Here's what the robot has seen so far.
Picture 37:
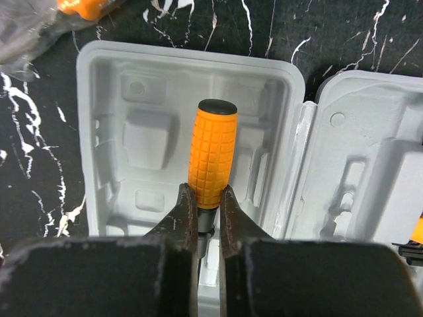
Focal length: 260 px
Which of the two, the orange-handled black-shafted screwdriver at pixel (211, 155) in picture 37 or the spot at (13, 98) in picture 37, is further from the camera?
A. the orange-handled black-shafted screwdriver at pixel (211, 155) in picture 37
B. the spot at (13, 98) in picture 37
B
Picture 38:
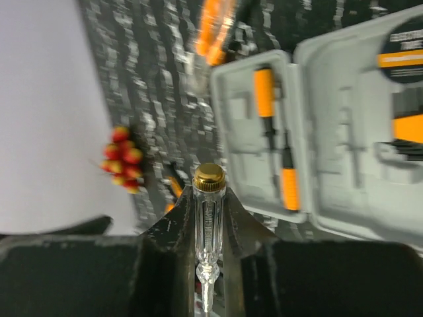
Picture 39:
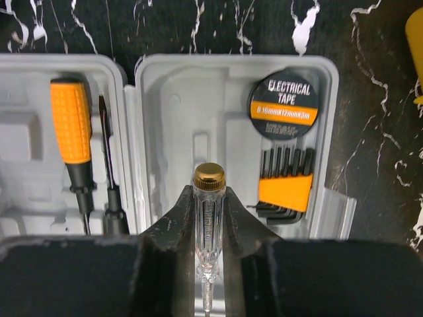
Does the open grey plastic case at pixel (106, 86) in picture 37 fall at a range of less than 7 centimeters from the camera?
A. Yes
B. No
B
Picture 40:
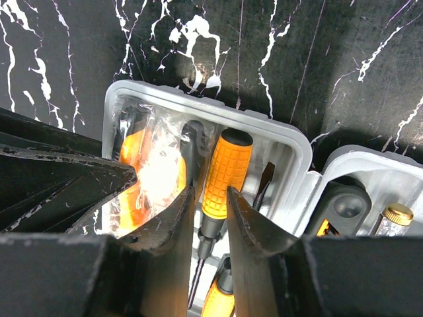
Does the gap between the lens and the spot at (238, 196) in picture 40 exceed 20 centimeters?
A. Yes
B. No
B
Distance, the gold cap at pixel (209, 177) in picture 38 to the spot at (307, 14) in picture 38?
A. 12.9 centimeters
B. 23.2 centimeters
B
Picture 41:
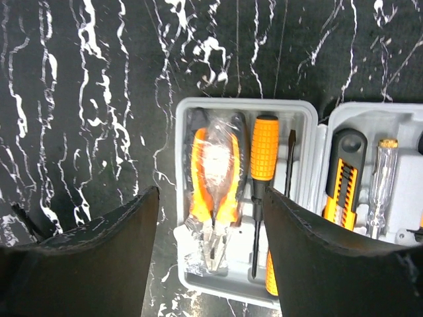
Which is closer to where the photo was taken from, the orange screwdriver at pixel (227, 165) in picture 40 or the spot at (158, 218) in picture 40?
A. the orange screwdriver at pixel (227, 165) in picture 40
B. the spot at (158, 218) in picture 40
B
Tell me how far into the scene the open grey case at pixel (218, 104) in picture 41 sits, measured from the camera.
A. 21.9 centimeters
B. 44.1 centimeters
A
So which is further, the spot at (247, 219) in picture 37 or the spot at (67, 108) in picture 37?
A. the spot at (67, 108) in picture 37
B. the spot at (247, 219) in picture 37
A
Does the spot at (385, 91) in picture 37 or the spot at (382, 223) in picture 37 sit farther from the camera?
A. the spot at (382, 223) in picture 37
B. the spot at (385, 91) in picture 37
A
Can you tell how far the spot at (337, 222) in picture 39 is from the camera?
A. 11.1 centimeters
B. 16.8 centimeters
B
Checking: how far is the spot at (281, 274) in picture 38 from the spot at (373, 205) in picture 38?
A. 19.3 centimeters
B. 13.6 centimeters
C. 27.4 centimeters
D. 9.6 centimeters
C
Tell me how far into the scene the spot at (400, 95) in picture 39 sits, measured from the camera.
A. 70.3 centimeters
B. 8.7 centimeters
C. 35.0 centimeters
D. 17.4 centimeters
D
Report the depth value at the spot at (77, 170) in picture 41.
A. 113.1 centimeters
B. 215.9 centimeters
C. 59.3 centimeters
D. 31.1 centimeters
D
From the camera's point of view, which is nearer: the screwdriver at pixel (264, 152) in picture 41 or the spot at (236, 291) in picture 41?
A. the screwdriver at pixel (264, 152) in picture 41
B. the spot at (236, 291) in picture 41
A
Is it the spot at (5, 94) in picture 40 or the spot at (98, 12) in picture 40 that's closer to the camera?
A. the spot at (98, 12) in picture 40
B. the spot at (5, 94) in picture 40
A
